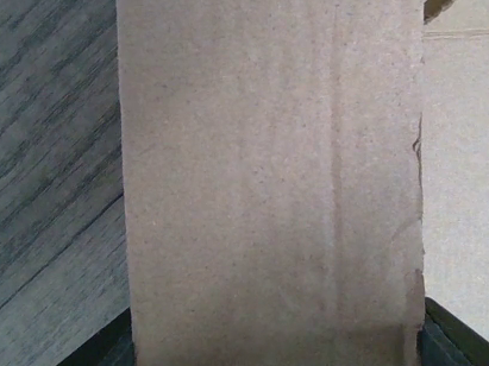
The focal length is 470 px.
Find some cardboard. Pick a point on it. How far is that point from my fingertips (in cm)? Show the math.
Where the fingertips would meet: at (285, 325), depth: about 9.5 cm
Cardboard: at (270, 14), depth: about 7.4 cm
Ahead = object depth - fingertip depth = 7.4 - 9.5 = -2.1 cm
Right of the fingertips: about -0.2 cm
Down from the fingertips: about -5.7 cm
Distance = sqrt(ahead^2 + right^2 + down^2) = sqrt((-2.1)^2 + (-0.2)^2 + (-5.7)^2) = 6.1 cm
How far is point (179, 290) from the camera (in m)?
0.074
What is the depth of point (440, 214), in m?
0.174
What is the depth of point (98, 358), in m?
0.066
